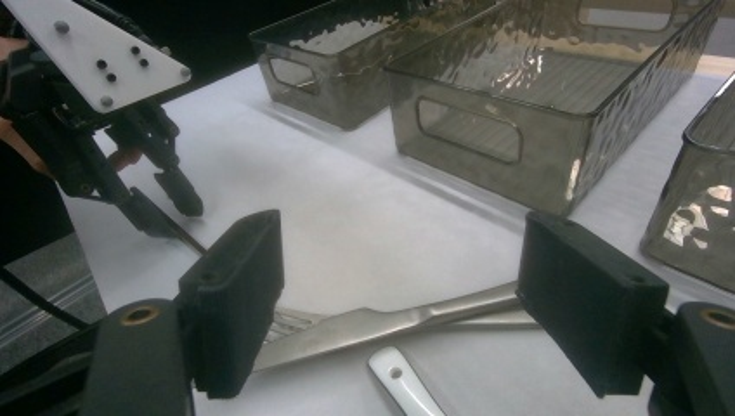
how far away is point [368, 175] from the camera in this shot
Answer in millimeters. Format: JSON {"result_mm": 315}
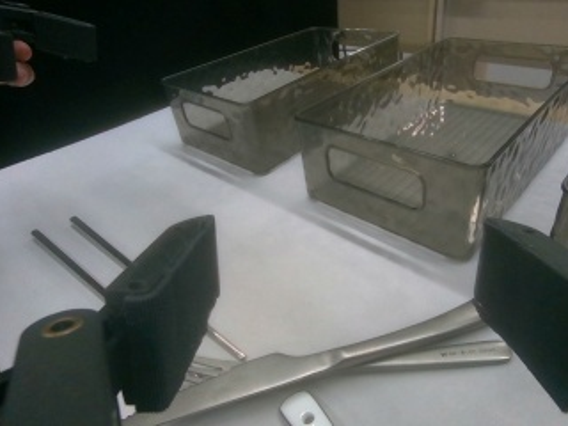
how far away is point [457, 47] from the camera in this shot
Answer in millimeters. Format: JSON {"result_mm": 426}
